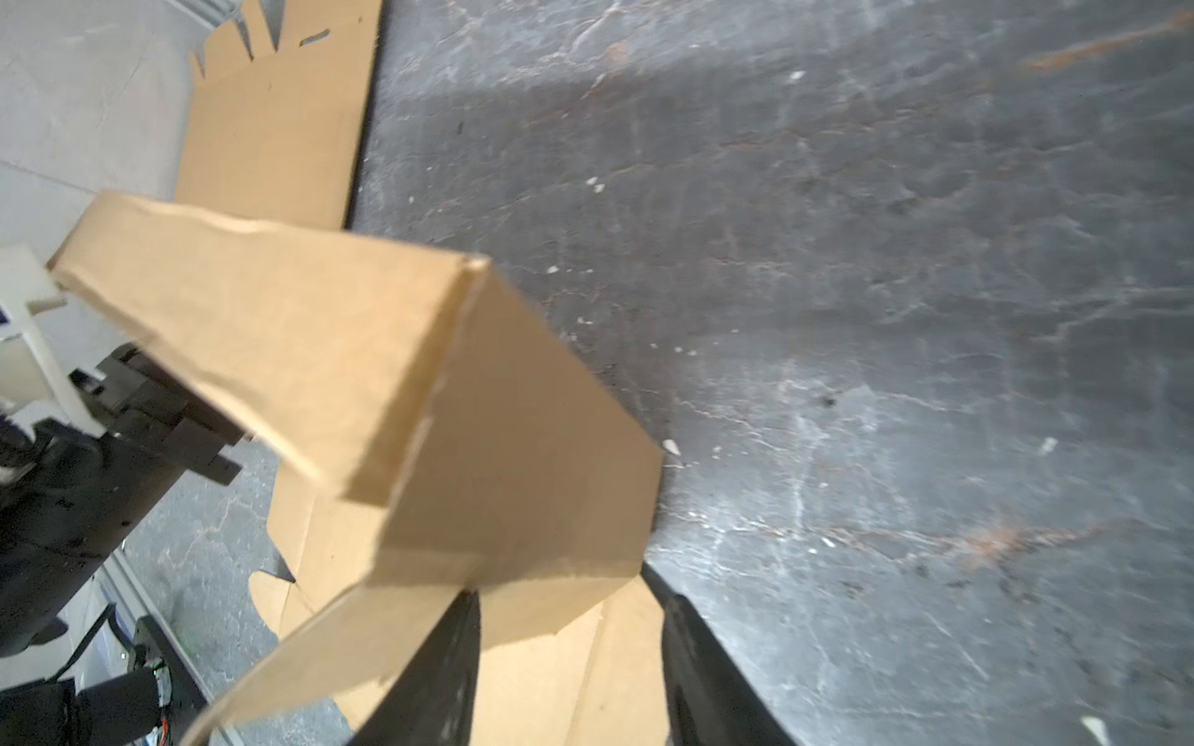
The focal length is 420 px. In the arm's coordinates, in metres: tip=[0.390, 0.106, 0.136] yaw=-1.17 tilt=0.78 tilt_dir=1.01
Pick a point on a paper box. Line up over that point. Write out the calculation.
Paper box: pixel (370, 350)
Spot straight below the gripper: (693, 517)
Offset right in the picture: about -0.021 m
Offset up in the picture: about 0.051 m
Picture right, in the arm's axes = (cos(yaw), sin(yaw)) = (cos(-1.17), sin(-1.17)) = (0.390, -0.921)
Picture up, in the arm's axes = (-sin(yaw), cos(yaw)) = (0.921, 0.390)
Move = offset right * picture right + offset up * picture up = -0.021 * (0.390, -0.921) + 0.051 * (0.921, 0.390) = (0.039, 0.039) m
Target = tip + move = (0.390, 0.106) + (0.039, 0.039) = (0.429, 0.145) m
Distance to move = sqrt(0.039^2 + 0.039^2) = 0.055 m
Already lined up (within 0.02 m)? 0.055 >= 0.02, so no
